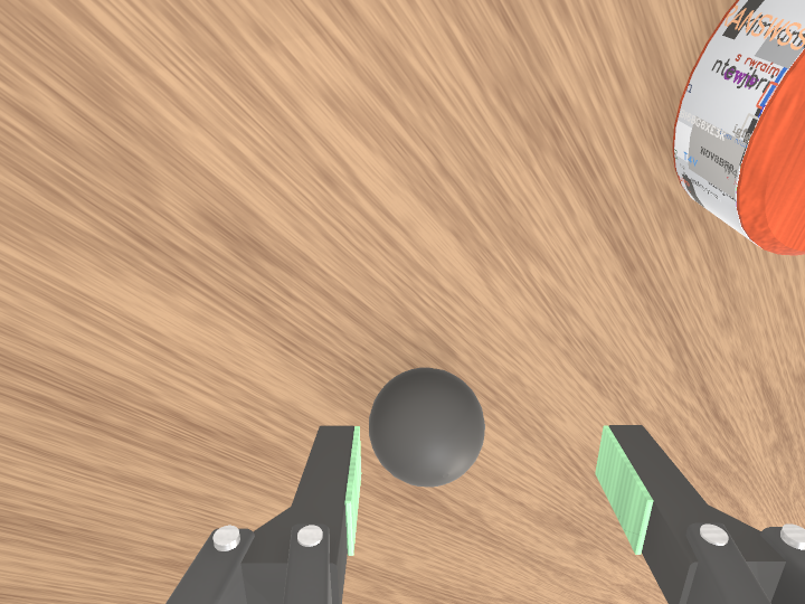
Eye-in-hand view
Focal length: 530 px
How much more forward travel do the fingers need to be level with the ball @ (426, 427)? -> 2.7 cm
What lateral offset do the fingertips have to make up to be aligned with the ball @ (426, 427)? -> left by 1.2 cm
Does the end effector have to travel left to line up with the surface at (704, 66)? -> no
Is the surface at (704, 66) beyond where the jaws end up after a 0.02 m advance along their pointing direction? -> yes
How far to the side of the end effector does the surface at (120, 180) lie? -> left by 8.5 cm
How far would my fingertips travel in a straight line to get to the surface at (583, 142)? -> 9.1 cm
